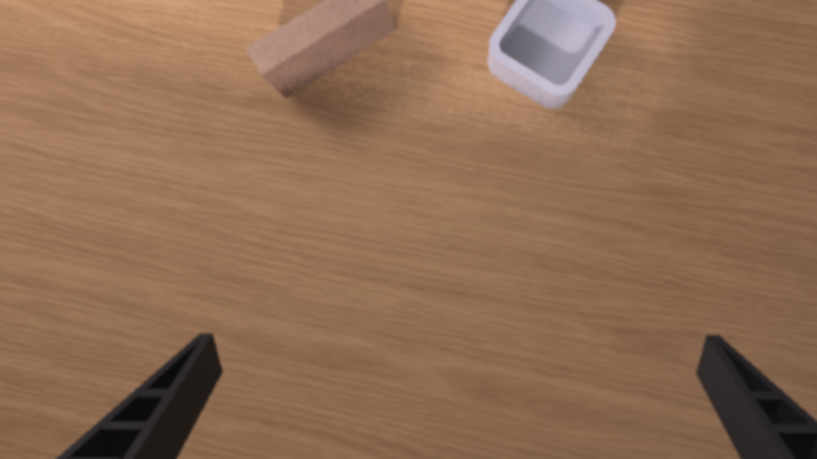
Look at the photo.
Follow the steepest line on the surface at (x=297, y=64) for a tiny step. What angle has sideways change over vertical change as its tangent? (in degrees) 1
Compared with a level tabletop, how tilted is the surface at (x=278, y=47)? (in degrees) 0
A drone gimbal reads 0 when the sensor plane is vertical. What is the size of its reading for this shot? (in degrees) 82
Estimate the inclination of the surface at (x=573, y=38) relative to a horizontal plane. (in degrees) 0
